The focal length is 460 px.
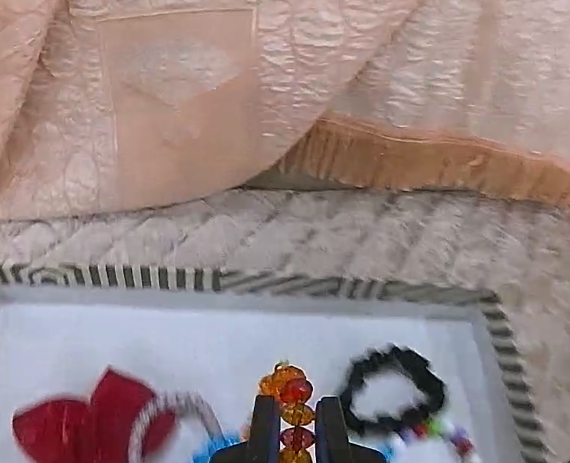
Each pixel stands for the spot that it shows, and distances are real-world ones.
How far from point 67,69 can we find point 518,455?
372 millimetres

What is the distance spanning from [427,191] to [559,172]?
0.143 metres

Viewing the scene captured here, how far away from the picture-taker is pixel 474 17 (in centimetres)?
26.9

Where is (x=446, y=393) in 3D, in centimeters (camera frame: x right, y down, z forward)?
(9.6, 9.4, 24.8)

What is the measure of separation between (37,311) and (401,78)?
0.275 m

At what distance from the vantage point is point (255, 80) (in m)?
0.270

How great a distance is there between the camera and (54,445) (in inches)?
7.11

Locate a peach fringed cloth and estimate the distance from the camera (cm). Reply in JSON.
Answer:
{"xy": [263, 2], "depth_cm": 24.8}

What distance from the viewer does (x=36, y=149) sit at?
28.9 centimetres

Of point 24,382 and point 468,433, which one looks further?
point 468,433

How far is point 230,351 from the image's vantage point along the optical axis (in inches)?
10.27

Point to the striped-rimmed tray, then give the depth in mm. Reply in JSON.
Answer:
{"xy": [360, 290], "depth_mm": 276}

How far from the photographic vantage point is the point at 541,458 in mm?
210

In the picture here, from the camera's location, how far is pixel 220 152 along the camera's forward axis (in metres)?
0.301

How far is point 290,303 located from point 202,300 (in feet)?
0.174

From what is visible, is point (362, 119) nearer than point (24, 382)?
No

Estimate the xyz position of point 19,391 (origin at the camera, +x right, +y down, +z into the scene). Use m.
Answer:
(-0.153, 0.086, 0.220)

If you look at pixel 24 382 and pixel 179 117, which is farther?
pixel 179 117

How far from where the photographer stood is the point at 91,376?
0.770 ft
